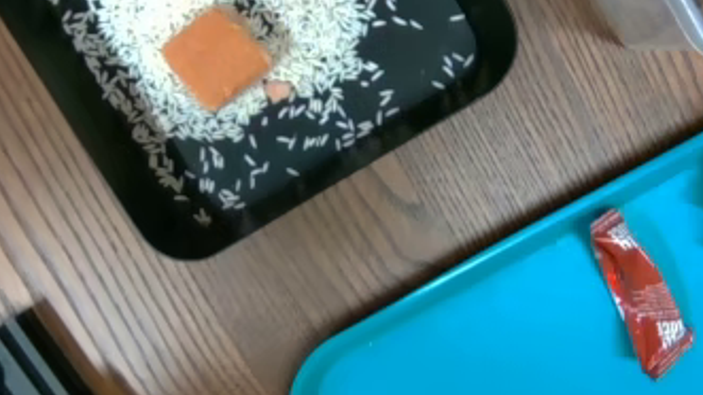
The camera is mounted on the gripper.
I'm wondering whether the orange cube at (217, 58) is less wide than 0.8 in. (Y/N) N
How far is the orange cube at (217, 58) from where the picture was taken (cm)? 30.5 cm
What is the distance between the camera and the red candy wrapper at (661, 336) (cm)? 33.2 cm
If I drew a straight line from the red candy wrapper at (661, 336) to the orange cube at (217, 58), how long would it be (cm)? 24.6 cm
